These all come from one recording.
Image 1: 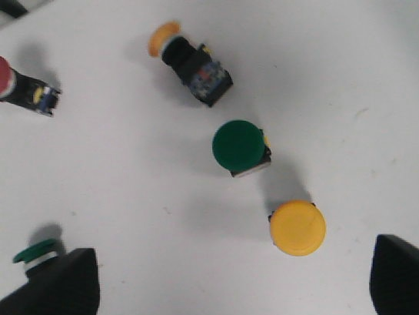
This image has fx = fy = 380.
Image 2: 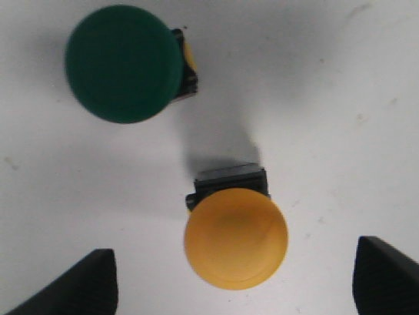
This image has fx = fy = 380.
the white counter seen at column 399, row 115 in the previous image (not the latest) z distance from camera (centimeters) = 33.8
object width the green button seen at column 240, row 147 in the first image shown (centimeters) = 4.0
